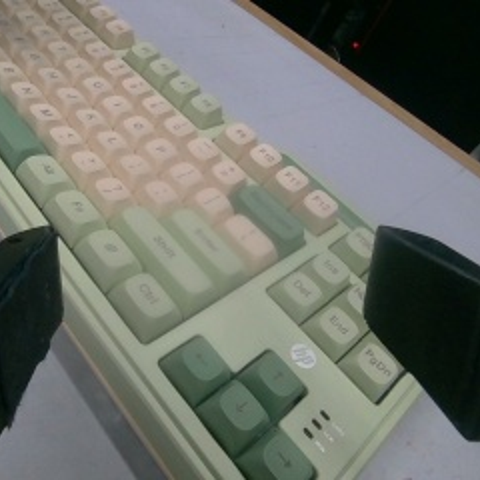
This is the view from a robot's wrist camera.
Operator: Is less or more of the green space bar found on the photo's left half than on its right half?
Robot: More.
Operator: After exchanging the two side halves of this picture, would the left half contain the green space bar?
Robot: No.
